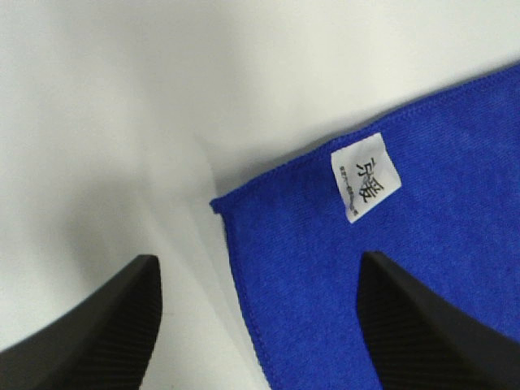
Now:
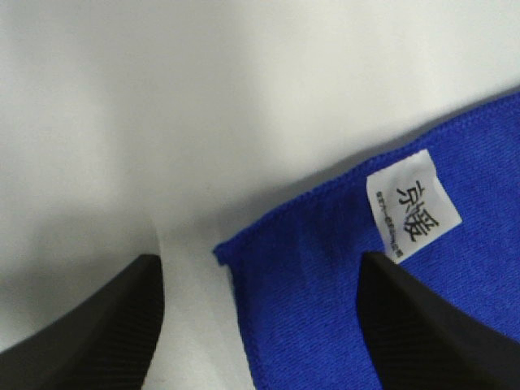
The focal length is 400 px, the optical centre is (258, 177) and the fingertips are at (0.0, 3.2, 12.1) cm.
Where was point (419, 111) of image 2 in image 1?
[375, 102]
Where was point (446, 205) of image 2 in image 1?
[393, 175]
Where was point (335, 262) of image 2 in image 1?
[307, 222]
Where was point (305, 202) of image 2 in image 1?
[282, 173]
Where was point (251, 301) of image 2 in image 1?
[240, 249]
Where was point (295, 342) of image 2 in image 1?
[276, 286]
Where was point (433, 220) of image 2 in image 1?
[379, 185]
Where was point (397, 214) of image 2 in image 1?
[356, 184]
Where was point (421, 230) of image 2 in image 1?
[371, 193]
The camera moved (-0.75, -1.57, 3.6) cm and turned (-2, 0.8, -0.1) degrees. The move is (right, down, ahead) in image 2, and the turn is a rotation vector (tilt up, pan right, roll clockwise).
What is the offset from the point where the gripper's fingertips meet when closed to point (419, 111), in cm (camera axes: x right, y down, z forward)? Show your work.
Same point in image 1: (375, 102)
Lens distortion: small
Without the rotation = (375, 102) rotated by (2, -0.8, 0.1) degrees = (370, 88)
Shift in x = 370 − 419 = -49 px
Pixels from centre = 370 − 258 = 112 px
Depth = (focal length × move right − pixels from centre × move ahead) / shift = (400 × (-0.75) − 112 × 3.6) / (-49) = (-300 − 403.2) / (-49) = -703.2 / (-49) = 14.4 cm
Right of the camera = (x − centre x) × depth / focal length = (419 − 258) × 14.4 / 400 = 5.8 cm
Down from the camera = (y − centre y) × depth / focal length = (111 − 177) × 14.4 / 400 = -2.4 cm
Offset = (right, down, depth) − fingertips = (5.8, -2.4, 14.4) − (0.0, 3.2, 12.1) = (5.8, -5.6, 2.3) cm
Between the fingers? no
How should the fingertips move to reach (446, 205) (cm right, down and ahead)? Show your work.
Same point in image 1: (393, 175)
Lens distortion: small
Without the rotation = (393, 175) rotated by (2, -0.8, 0.1) degrees = (387, 161)
Shift in x = 387 − 446 = -59 px
Pixels from centre = 387 − 258 = 129 px
Depth = (focal length × move right − pixels from centre × move ahead) / shift = (400 × (-0.75) − 129 × 3.6) / (-59) = (-300 − 464.4) / (-59) = -764.4 / (-59) = 13.0 cm
Right of the camera = (x − centre x) × depth / focal length = (446 − 258) × 13.0 / 400 = 6.1 cm
Down from the camera = (y − centre y) × depth / focal length = (205 − 177) × 13.0 / 400 = 0.9 cm
Offset = (right, down, depth) − fingertips = (6.1, 0.9, 13.0) − (0.0, 3.2, 12.1) = (6.1, -2.3, 0.9) cm
Between the fingers? no
